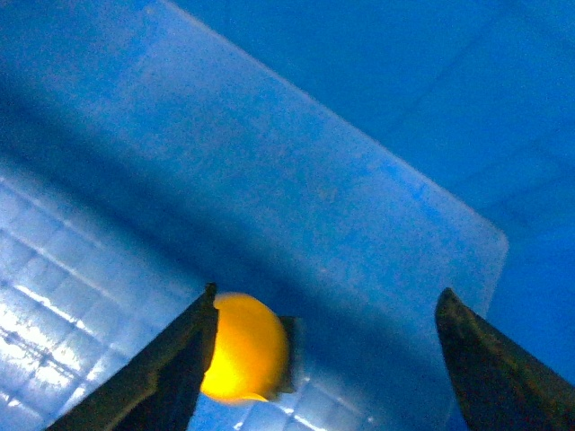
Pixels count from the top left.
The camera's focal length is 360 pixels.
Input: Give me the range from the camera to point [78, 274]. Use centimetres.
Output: 20.3 centimetres
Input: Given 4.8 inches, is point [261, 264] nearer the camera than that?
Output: Nope
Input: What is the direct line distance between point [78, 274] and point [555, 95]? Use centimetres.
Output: 26.6 centimetres
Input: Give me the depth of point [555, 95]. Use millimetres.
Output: 175 millimetres
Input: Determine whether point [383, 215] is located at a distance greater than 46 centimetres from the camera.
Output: Nope
